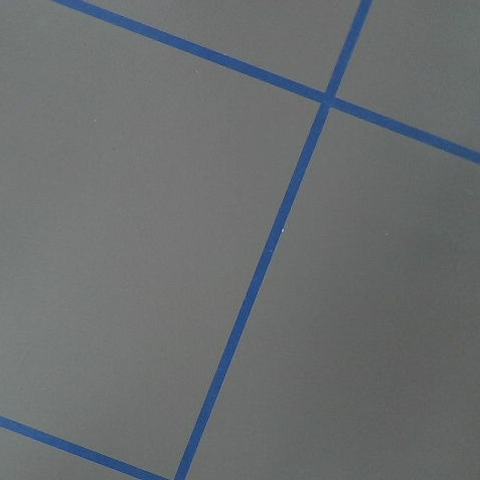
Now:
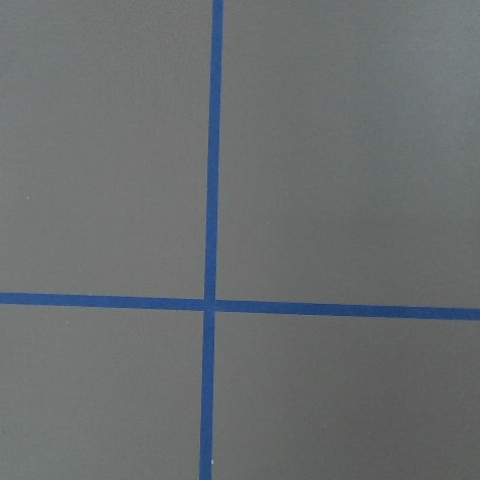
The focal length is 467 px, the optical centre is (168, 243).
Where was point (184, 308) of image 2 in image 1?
[304, 95]
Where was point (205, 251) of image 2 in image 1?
[342, 49]
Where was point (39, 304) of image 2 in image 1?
[177, 47]
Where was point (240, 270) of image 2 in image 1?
[366, 77]
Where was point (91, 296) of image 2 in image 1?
[225, 56]
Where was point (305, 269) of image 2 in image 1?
[423, 96]
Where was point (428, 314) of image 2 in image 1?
out of view
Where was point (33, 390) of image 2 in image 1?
[149, 122]
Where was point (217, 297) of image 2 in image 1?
[337, 95]
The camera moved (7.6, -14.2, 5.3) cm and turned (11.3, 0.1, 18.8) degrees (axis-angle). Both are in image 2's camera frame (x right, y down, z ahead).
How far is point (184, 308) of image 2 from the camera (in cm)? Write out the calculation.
In image 1: (304, 95)
Lens distortion: small
Corrected for the turn = (304, 95) rotated by (-11.3, -0.1, -18.8) degrees = (259, 157)
Disparity in y = 157 - 308 = -151 px
Pixels from centre = 157 - 243 = -86 px
Depth = (focal length * move down - pixels from centre * move ahead) / disparity = (467 * (-14.2) - (-86) * 5.3) / (-151) = (-6631.4 - (-455.8)) / (-151) = -6175.6 / (-151) = 40.9 cm
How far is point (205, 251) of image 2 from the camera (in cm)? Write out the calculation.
In image 1: (342, 49)
Lens distortion: small
Corrected for the turn = (342, 49) rotated by (-11.3, -0.1, -18.8) degrees = (277, 107)
Disparity in y = 107 - 251 = -144 px
Pixels from centre = 107 - 243 = -136 px
Depth = (focal length * move down - pixels from centre * move ahead) / disparity = (467 * (-14.2) - (-136) * 5.3) / (-144) = (-6631.4 - (-720.8)) / (-144) = -5910.6 / (-144) = 41.0 cm
